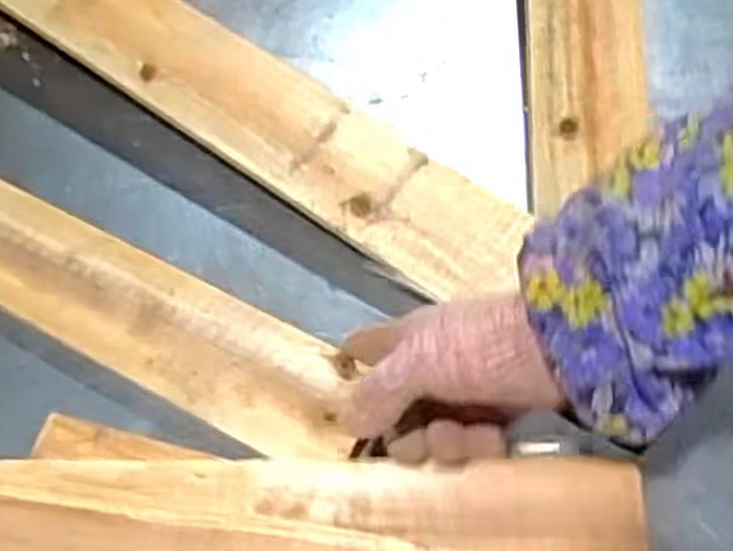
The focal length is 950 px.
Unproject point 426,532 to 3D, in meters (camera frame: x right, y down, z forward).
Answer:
(0.032, 0.139, 0.513)

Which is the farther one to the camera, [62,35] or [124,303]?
[62,35]

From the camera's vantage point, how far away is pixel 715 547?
1.788 feet

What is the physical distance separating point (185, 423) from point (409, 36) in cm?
35.4

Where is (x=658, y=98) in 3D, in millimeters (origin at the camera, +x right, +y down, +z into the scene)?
(213, -130, 707)

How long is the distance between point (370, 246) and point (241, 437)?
15.1 cm

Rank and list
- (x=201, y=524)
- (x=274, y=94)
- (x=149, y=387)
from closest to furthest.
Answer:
(x=201, y=524)
(x=149, y=387)
(x=274, y=94)

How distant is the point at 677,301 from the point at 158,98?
40.2 cm

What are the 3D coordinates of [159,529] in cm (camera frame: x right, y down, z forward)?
(-11.0, 13.5, 49.9)

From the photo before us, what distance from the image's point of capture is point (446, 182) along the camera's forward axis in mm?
632

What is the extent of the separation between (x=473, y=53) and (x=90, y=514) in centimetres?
45.4

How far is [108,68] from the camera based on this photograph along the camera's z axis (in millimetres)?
685

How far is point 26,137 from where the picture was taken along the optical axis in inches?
27.77

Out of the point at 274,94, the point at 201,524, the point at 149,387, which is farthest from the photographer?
the point at 274,94

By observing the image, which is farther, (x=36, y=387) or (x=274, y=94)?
(x=274, y=94)

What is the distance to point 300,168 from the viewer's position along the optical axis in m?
0.645

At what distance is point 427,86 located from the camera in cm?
72.6

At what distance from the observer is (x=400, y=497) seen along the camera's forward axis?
52.0cm

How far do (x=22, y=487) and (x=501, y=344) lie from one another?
0.889 feet

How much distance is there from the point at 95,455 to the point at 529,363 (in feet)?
0.860

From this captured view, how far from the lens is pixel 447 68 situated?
0.737 metres

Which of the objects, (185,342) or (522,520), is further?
(185,342)

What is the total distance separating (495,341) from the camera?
0.472m
